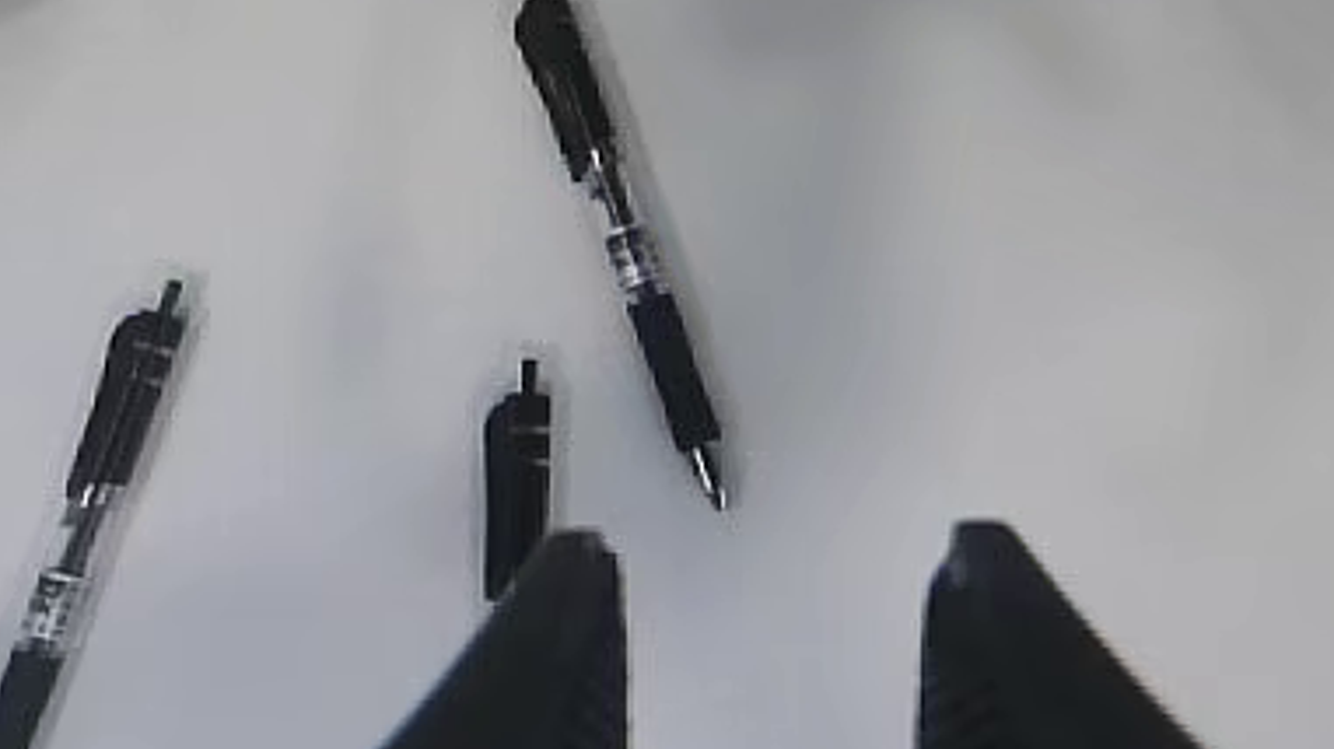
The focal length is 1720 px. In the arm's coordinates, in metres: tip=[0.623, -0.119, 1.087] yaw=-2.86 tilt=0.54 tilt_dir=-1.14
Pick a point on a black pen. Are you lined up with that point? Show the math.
Black pen: pixel (547, 36)
Going straight down, the gripper lands at: (849, 454)
Offset right in the picture ≈ -0.075 m
Offset up in the picture ≈ 0.106 m
Picture right, in the arm's axes = (cos(yaw), sin(yaw)) = (cos(-2.86), sin(-2.86)) = (-0.961, -0.278)
Picture up, in the arm's axes = (-sin(yaw), cos(yaw)) = (0.278, -0.961)
Move = offset right × picture right + offset up × picture up = -0.075 × (-0.961, -0.278) + 0.106 × (0.278, -0.961) = (0.102, -0.081) m
Target = tip + move = (0.623, -0.119) + (0.102, -0.081) = (0.725, -0.200) m
Distance to move = √(0.102² + (-0.081)²) = 0.130 m
Lined up (within 0.02 m)? 0.130 ≥ 0.02, so no
